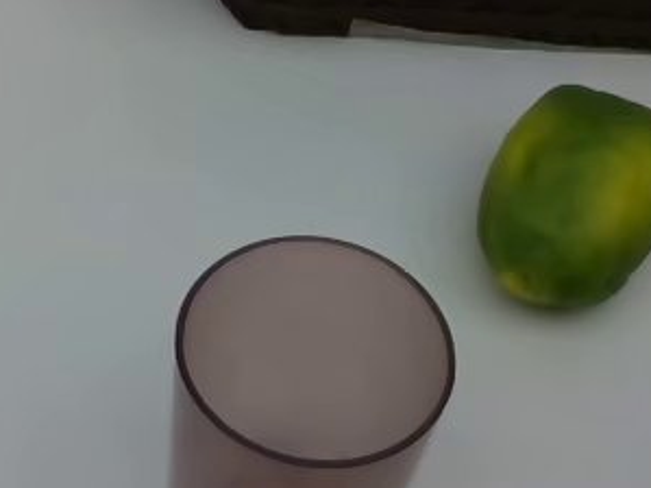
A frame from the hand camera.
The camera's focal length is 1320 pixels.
Input: i need the depth for the spot at pixel (532, 49)
Output: 56.1 centimetres.
Input: quick q: the spot at pixel (308, 247) farther from cam than the spot at pixel (599, 142)? (yes/no)
Output: No.
Input: Where along the depth axis is the spot at pixel (575, 64), counting from the camera?
Output: 56.0 centimetres.
Input: Camera distance of the spot at pixel (175, 462)?
Output: 36.4 centimetres.
